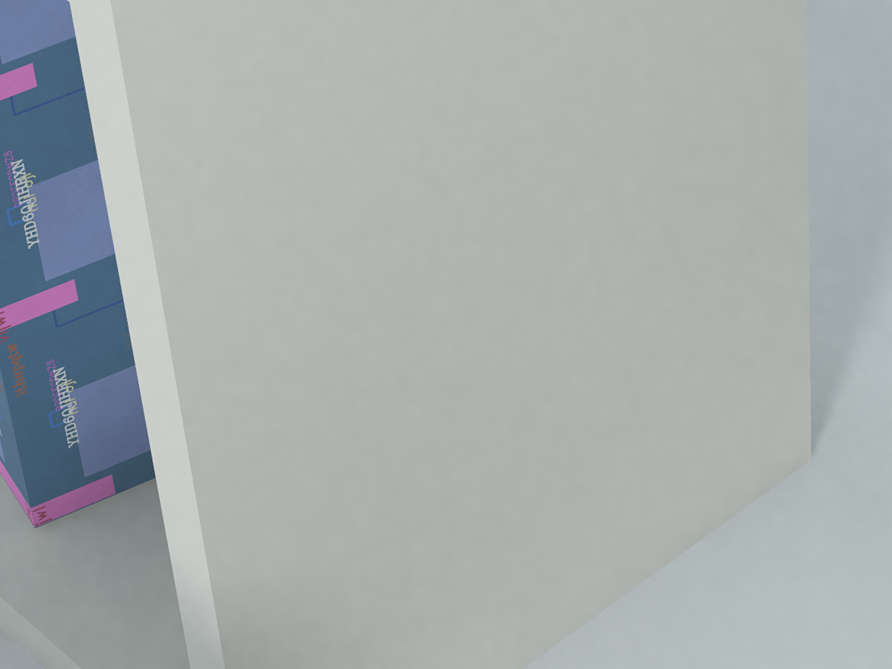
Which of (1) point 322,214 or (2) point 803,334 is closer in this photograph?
(1) point 322,214

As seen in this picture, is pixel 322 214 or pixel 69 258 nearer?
pixel 322 214

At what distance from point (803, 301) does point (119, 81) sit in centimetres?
27.9

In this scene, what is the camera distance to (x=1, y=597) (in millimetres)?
1020

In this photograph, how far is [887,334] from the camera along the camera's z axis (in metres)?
1.091

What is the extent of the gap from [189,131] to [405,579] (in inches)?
7.10

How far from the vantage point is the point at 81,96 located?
0.951 m

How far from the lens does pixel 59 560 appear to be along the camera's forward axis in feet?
3.373

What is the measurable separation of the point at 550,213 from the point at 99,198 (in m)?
0.129

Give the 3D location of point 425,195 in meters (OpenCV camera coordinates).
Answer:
(-0.005, -0.032, 0.878)

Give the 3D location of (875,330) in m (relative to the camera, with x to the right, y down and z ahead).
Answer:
(0.124, -0.001, 1.093)

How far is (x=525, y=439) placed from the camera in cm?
95.6

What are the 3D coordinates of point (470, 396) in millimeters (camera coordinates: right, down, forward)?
(6, 15, 931)

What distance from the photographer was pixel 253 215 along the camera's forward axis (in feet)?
2.755

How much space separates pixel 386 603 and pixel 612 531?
82mm

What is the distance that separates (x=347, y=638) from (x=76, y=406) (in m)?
0.117

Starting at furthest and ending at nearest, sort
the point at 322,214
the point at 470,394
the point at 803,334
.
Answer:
1. the point at 803,334
2. the point at 470,394
3. the point at 322,214

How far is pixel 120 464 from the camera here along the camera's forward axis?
103.7 centimetres

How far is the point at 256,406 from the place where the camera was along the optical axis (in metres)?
0.875

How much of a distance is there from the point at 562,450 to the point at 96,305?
131 millimetres

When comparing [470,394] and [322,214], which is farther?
[470,394]

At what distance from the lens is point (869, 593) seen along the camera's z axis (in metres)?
1.019

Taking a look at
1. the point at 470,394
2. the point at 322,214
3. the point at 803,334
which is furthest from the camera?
the point at 803,334
